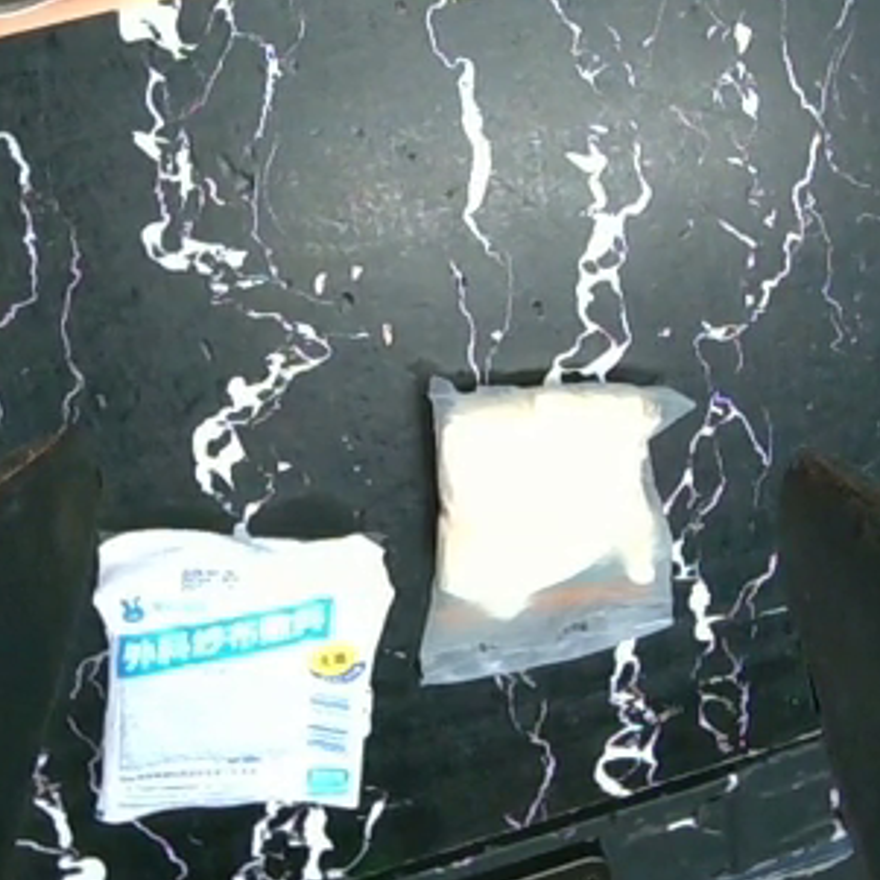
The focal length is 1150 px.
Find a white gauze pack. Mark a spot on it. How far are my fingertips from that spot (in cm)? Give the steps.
Where the fingertips would meet: pixel (429, 455), depth ~ 14.9 cm
White gauze pack: pixel (241, 638), depth ~ 37.8 cm
Forward = object depth - fingertip depth = 37.8 - 14.9 = 22.9 cm
Right of the fingertips ~ -6.5 cm
Down from the fingertips ~ 9.0 cm
Total distance = sqrt(forward**2 + right**2 + down**2) = sqrt(22.9**2 + (-6.5)**2 + 9.0**2) = 25.4 cm
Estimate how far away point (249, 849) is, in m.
0.439
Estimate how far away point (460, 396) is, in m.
0.378
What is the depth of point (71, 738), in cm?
40.0
